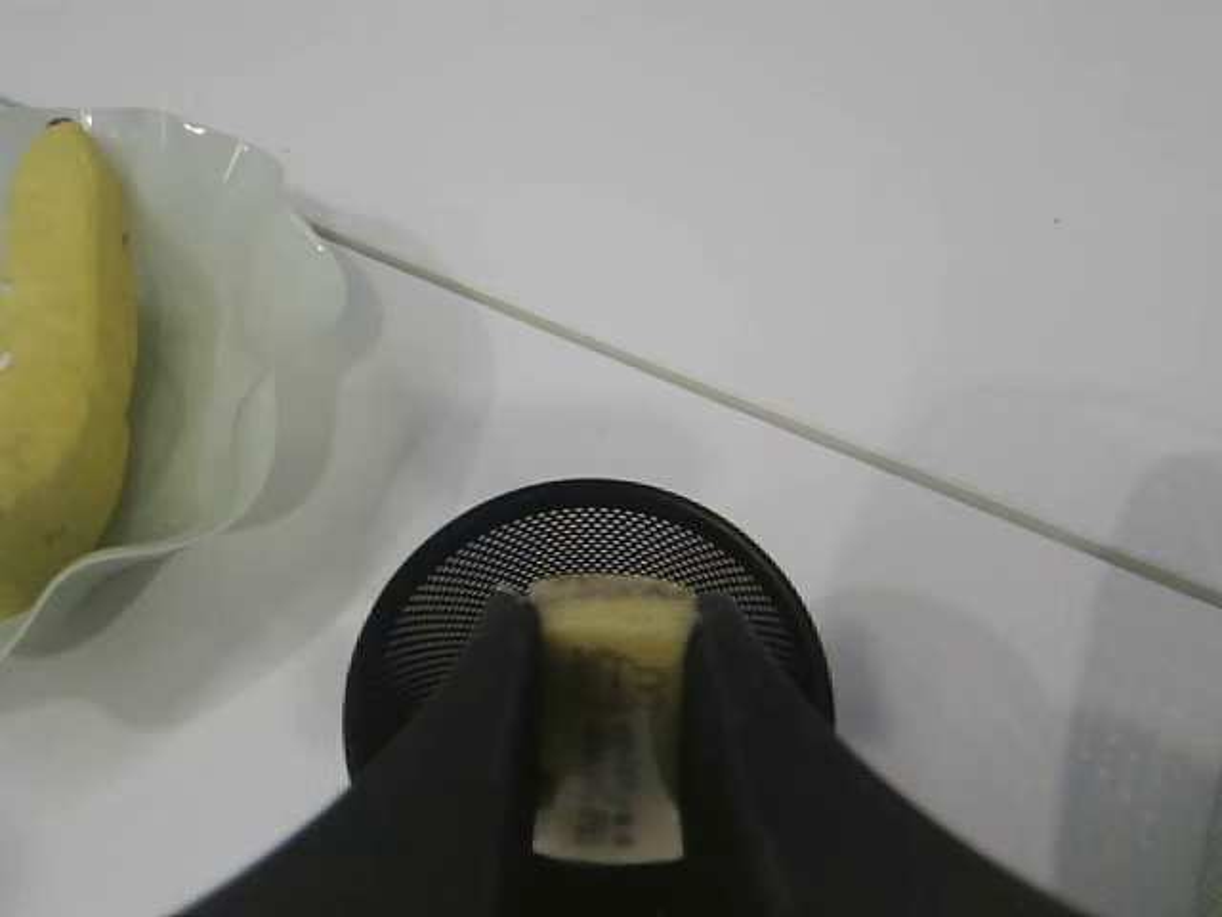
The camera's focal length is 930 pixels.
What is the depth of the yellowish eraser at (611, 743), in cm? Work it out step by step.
True size ≈ 3.3 cm
Edge pixels: (611, 575), (611, 864)
Size in the image = 864 - 575 = 289 px
Distance = focal length * true size / size in the image = 930 * 3.3 / 289 = 10.6 cm
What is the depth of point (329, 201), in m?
0.397
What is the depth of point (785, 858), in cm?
6.5
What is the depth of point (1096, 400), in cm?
32.8
